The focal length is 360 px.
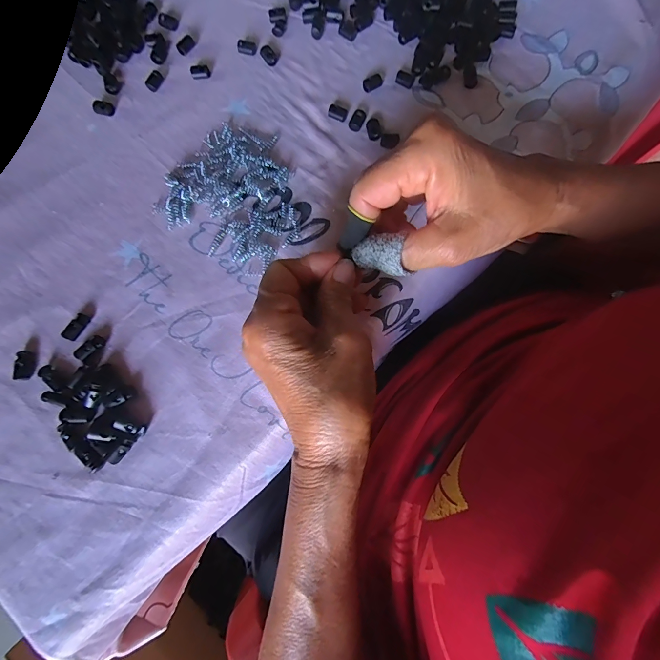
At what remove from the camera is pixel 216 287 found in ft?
0.894

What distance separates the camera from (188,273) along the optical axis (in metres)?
0.274

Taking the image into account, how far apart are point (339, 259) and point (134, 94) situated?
25.1 centimetres

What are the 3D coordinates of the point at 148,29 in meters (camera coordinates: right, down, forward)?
(-0.160, -0.264, 0.313)

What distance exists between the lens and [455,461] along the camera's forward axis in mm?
187

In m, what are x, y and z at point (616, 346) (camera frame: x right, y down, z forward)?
(0.148, 0.009, 0.184)

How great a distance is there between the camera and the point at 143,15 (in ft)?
1.032

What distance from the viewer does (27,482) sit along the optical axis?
0.244 metres

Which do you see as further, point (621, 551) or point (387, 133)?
point (387, 133)

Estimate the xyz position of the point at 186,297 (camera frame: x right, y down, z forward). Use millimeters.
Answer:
(-109, -25, 270)

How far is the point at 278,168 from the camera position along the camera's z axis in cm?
28.7

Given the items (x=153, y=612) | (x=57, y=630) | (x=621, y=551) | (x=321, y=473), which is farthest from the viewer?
(x=153, y=612)

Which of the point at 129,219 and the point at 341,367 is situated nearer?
the point at 341,367

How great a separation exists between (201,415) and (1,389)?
0.147 metres

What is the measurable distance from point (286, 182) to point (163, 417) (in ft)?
0.662

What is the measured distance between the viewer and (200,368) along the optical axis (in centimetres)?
25.9

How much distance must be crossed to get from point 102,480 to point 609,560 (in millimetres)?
279

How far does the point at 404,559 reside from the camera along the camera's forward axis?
207mm

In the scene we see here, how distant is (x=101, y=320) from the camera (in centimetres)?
26.7

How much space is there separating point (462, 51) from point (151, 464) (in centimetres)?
41.3

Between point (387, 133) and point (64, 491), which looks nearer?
point (64, 491)

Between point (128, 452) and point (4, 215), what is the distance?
0.705 ft

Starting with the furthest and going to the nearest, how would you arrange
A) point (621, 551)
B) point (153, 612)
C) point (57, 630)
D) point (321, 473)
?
point (153, 612) > point (57, 630) > point (321, 473) > point (621, 551)
